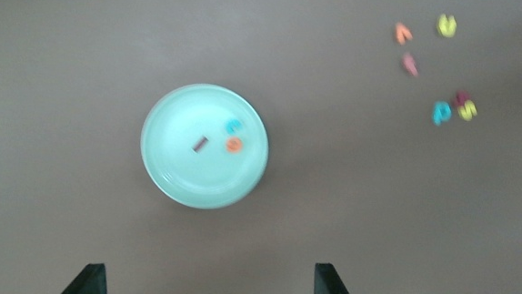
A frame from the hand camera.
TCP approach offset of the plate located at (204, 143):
411 millimeters
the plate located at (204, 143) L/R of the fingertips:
left
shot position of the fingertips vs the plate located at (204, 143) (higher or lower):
lower
